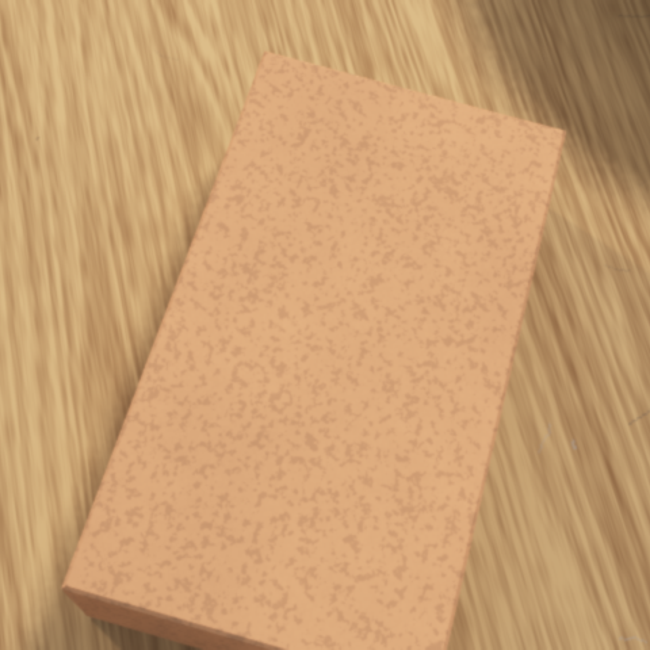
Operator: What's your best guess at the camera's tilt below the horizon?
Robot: 66 deg
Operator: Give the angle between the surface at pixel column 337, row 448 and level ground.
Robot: 0 deg
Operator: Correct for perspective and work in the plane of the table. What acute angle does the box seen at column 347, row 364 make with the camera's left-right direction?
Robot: 74 deg
